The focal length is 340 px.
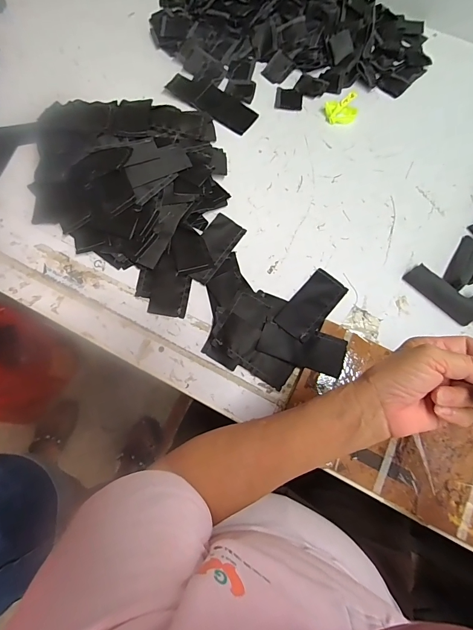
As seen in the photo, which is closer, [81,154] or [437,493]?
[437,493]

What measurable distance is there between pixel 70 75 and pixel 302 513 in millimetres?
820

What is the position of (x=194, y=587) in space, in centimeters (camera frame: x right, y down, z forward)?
(-2.2, 14.0, 17.5)

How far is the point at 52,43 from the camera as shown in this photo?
0.64 meters

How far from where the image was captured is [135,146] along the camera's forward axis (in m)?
0.53

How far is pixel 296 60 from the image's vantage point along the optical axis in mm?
643

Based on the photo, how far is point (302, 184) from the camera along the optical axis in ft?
1.90

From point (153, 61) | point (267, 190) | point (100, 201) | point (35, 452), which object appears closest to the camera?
point (100, 201)

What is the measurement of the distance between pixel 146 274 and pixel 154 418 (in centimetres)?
79.2

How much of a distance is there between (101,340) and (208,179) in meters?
0.30

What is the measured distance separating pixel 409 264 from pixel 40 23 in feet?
2.77

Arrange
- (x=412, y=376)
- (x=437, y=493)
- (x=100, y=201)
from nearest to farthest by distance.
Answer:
(x=412, y=376)
(x=437, y=493)
(x=100, y=201)

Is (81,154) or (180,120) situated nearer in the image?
(81,154)

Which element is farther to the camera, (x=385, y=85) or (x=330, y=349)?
(x=385, y=85)

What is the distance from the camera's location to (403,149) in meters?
0.62

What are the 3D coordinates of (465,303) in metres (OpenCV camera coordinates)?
(0.323, -0.016, 0.500)

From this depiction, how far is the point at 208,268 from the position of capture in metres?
0.51

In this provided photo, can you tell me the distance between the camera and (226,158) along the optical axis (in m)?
0.58

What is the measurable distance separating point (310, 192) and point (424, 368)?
396 mm

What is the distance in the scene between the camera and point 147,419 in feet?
3.77

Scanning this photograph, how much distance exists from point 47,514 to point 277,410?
32.1cm

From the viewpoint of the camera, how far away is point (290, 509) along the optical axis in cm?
42.1

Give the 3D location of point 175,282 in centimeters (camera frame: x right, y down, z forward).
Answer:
(-9.2, -4.9, 50.5)
